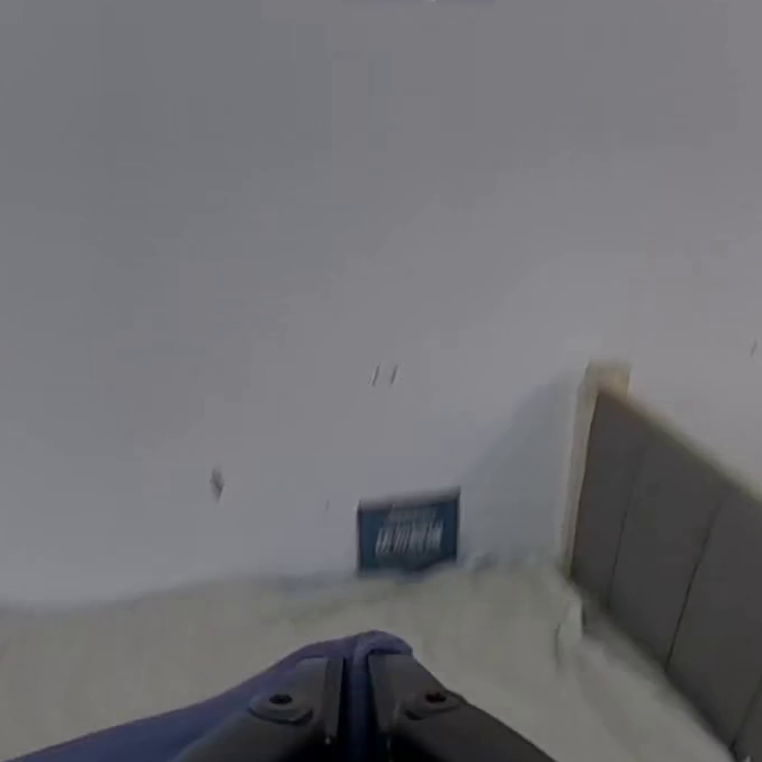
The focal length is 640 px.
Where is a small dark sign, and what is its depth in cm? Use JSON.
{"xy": [402, 530], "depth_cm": 106.7}
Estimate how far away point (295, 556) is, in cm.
104.2
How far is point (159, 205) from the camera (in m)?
0.84
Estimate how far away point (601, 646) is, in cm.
78.7
